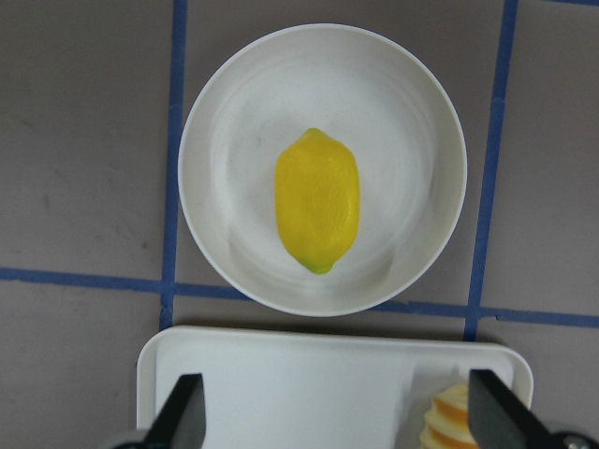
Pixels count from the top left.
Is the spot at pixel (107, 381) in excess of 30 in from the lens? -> No
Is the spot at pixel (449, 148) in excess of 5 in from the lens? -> Yes
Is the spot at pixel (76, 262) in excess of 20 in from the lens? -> No
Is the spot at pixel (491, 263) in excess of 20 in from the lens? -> No
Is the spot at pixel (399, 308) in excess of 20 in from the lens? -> No
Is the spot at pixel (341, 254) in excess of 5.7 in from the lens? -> Yes
